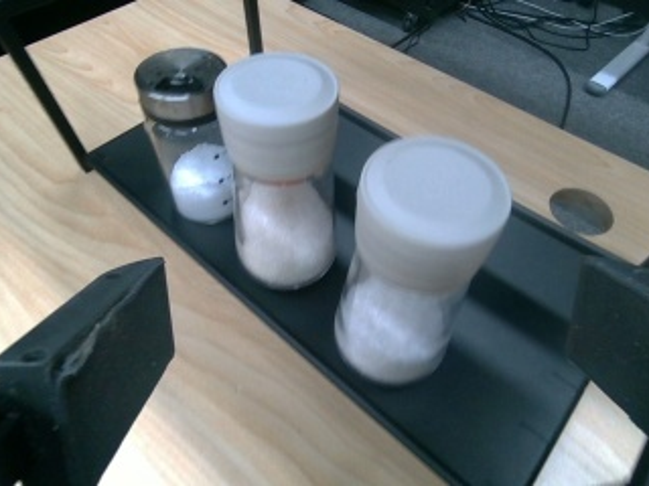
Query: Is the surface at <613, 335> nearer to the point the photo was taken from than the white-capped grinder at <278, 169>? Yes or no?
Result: Yes.
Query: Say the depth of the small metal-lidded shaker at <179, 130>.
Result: 25.7 cm.
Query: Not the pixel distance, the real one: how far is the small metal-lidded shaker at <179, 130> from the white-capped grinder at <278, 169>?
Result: 8.8 cm.
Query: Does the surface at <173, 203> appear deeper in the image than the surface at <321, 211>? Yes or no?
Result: Yes.
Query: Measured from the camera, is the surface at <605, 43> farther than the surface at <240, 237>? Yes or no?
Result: Yes.
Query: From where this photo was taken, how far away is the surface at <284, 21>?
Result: 51.6 cm.
